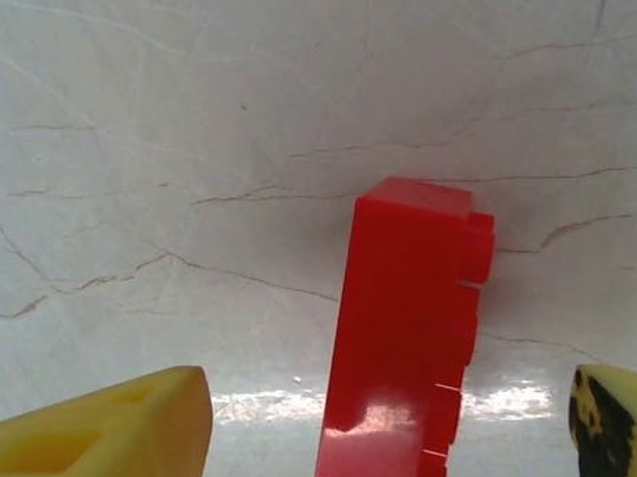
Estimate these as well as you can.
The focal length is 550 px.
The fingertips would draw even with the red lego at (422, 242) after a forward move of 0.4 inches.
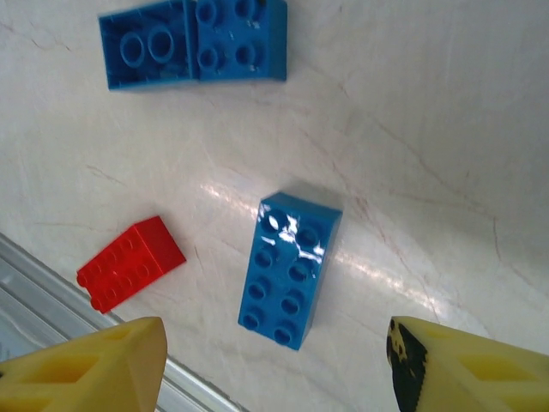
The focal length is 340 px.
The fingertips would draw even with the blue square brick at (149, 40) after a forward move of 3.6 inches.
